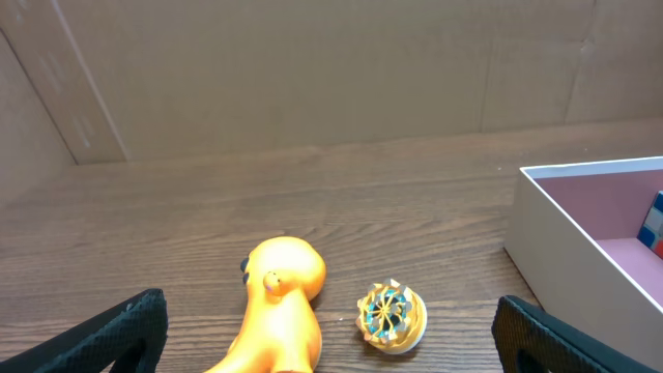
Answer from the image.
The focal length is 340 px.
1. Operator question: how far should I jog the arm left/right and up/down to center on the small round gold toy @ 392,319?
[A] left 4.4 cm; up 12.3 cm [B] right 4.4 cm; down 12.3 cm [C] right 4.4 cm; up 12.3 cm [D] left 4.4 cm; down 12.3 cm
[B]
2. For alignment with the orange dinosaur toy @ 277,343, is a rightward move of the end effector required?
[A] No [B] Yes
[A]
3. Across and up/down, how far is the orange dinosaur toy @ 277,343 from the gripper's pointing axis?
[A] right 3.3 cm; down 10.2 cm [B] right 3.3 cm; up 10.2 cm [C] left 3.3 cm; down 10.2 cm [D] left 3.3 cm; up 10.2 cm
[C]
